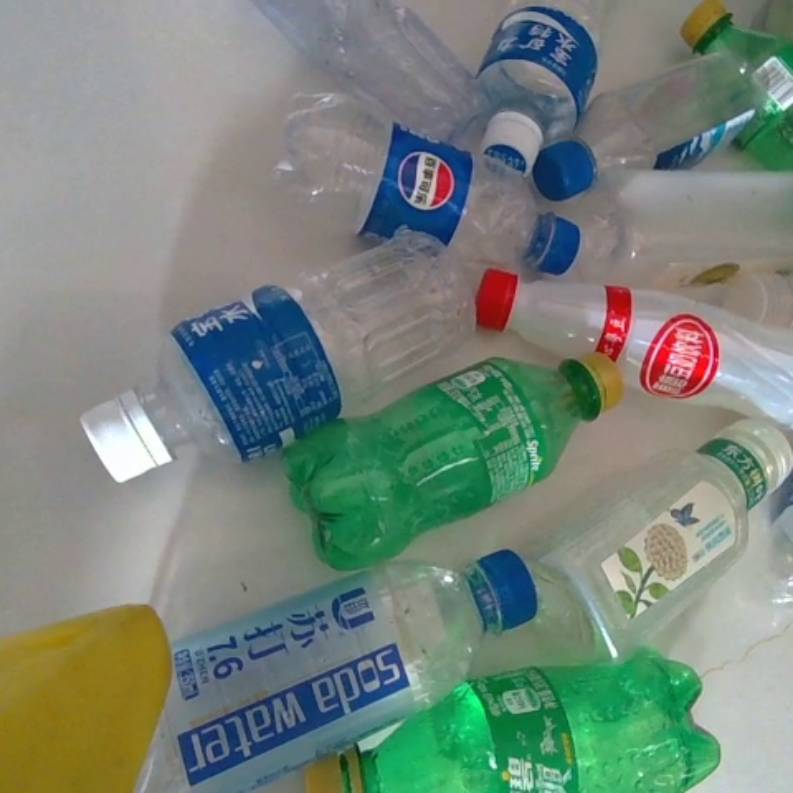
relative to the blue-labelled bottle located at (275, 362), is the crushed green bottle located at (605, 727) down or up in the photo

Down

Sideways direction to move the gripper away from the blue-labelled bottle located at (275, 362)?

Right

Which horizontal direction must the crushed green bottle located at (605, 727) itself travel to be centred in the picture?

Left

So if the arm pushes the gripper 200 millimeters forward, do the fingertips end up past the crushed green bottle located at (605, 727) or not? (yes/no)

Yes

